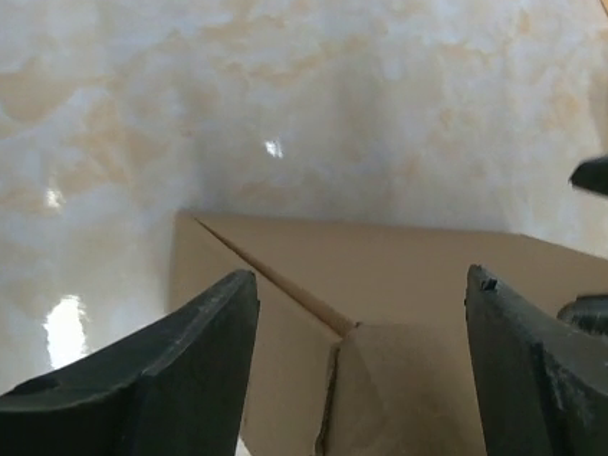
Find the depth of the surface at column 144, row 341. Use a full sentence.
In this image, the depth of the surface at column 144, row 341 is roughly 98 millimetres.
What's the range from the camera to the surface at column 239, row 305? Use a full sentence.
The range from the camera to the surface at column 239, row 305 is 131 millimetres.
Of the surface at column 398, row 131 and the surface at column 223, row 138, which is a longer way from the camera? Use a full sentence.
Comparing how far the surface at column 398, row 131 and the surface at column 223, row 138 are from the camera, the farther is the surface at column 398, row 131.
